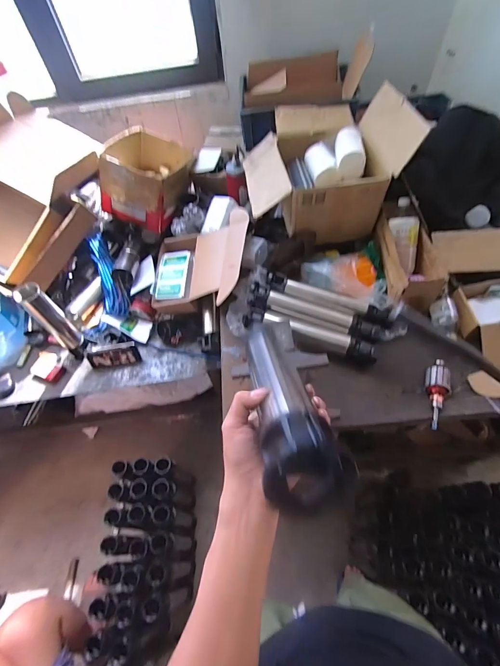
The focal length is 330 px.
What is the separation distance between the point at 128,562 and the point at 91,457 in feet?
2.07

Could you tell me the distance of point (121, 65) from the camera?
143.3cm

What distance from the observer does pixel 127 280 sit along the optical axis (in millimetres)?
1124

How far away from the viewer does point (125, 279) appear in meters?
1.12

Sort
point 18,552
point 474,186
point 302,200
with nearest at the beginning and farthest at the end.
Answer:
point 302,200 < point 474,186 < point 18,552

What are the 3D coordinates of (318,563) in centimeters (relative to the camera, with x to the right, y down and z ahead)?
(24.9, 84.2, 121.2)

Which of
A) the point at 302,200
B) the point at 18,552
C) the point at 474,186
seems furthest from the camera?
the point at 18,552

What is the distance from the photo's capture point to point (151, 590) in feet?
3.14

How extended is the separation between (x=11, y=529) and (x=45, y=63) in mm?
1886

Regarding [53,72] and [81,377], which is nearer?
[81,377]

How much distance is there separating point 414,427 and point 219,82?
1.60 m

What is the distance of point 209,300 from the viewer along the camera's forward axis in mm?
1052

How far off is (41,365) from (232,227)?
0.76m

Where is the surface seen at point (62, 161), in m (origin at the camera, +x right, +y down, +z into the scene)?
(-0.673, -0.616, 1.189)

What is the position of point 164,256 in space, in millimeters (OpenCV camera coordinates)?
(-292, -263, 1133)

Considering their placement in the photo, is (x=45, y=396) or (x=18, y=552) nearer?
(x=45, y=396)

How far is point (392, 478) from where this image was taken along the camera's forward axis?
1103 millimetres

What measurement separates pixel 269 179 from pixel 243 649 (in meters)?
0.99

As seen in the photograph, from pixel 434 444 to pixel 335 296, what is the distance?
0.73m

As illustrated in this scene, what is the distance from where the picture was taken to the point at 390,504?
1025 mm

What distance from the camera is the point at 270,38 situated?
1.34m

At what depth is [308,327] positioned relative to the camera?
2.935 feet

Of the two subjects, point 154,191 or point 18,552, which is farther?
point 18,552
